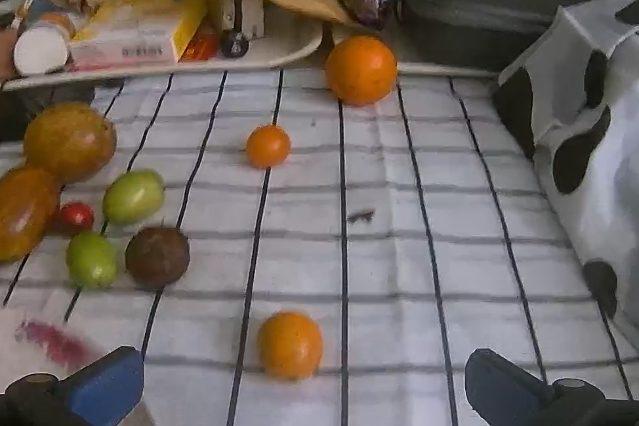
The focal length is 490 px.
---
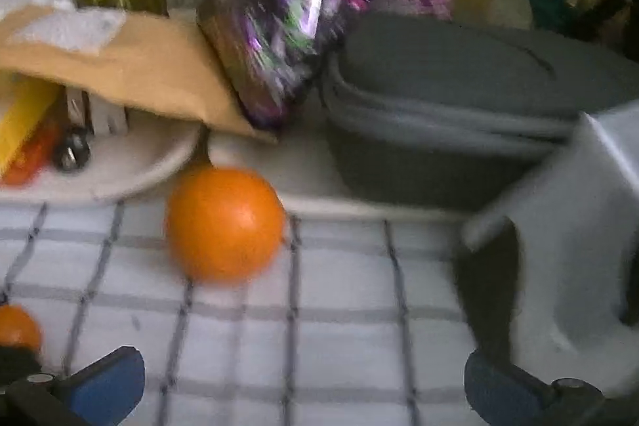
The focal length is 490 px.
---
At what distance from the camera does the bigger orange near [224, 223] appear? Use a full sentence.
The camera sees the bigger orange near [224, 223] at a depth of 19.0 cm.
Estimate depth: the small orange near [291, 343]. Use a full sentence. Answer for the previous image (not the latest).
From where the picture was taken, the small orange near [291, 343] is about 19.8 cm away.
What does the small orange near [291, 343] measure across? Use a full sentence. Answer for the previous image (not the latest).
Measured across, the small orange near [291, 343] comes to 2.7 cm.
